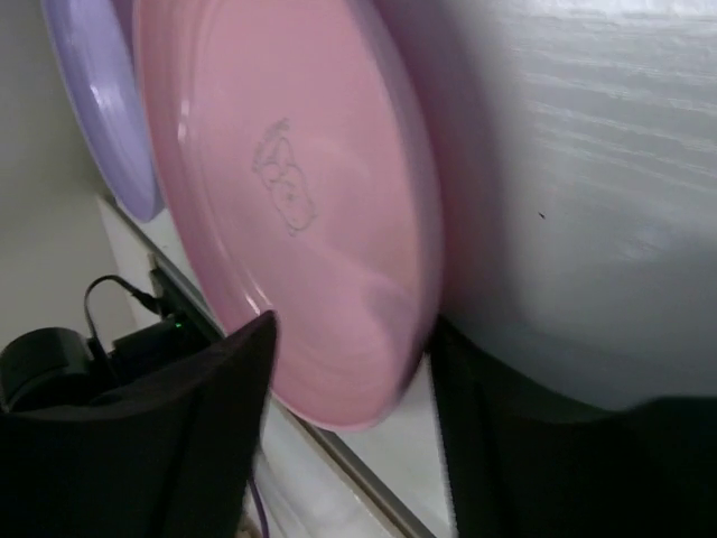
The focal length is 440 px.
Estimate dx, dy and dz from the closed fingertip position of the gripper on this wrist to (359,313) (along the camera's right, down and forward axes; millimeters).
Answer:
(2, -1, 16)

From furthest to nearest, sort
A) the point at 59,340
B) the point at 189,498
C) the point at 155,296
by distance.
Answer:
the point at 155,296 → the point at 59,340 → the point at 189,498

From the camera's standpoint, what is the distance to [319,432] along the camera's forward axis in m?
0.25

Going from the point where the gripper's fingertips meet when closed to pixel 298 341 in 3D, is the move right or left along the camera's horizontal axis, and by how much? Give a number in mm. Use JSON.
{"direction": "left", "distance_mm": 27}

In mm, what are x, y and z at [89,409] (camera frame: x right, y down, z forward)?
(-45, 23, 71)

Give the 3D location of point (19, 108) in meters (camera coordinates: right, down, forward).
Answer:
(-0.377, -0.170, 0.470)

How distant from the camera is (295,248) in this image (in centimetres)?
18.6

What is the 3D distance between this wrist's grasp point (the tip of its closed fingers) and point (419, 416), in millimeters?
52

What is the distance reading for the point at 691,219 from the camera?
0.264 ft

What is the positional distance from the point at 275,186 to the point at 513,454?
144 millimetres

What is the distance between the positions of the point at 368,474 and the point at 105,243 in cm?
52.4

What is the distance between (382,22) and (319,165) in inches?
2.00

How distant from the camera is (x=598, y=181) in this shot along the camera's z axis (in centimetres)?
9.1

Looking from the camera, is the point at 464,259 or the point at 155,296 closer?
the point at 464,259

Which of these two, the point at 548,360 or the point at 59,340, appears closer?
the point at 548,360

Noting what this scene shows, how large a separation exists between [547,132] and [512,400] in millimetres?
58

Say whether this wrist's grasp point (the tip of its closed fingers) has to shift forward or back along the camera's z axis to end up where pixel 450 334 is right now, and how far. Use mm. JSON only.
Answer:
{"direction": "back", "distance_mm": 29}

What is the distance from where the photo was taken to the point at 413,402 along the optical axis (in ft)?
0.56

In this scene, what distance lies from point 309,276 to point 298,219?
25mm

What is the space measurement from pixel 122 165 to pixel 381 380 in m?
0.31

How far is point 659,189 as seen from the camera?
83 millimetres

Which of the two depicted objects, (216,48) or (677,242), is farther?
(216,48)

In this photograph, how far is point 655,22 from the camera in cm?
7.5

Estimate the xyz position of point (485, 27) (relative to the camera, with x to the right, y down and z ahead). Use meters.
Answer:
(0.027, -0.054, 0.099)

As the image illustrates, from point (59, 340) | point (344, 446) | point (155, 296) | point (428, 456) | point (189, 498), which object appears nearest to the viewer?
point (189, 498)

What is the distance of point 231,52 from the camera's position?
16.8cm

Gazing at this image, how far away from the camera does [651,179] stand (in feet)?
0.27
